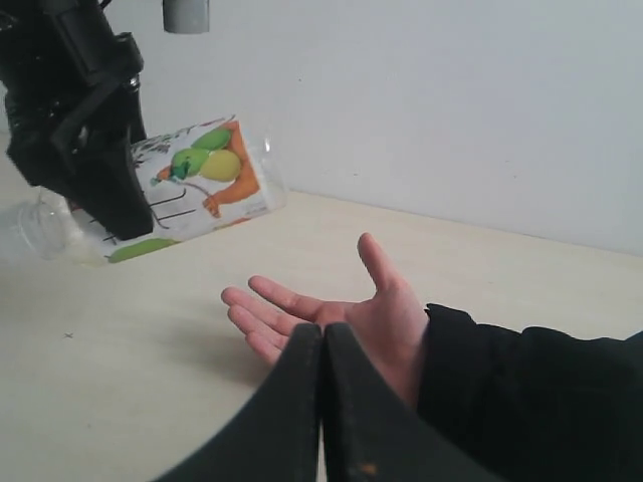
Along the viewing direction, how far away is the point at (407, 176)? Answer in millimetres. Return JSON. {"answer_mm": 685}
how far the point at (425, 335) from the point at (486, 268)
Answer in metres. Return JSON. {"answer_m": 0.312}
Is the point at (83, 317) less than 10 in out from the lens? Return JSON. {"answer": false}
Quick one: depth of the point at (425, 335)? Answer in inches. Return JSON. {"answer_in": 12.3}
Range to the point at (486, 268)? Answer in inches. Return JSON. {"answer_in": 23.4}
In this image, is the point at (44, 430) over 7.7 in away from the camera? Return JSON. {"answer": true}
